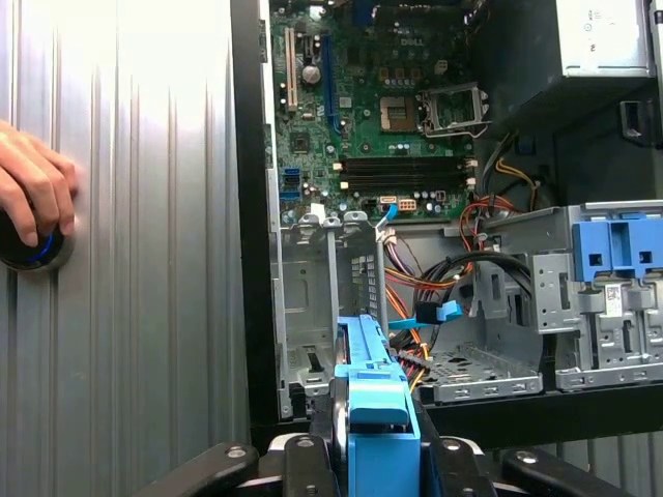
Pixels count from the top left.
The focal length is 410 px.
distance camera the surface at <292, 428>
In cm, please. 27.2
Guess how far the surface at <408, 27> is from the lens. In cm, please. 46.1
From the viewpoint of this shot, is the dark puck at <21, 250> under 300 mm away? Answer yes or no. no
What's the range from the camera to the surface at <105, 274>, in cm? 42.6
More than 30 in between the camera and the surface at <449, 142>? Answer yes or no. no
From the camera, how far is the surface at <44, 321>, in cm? 41.5
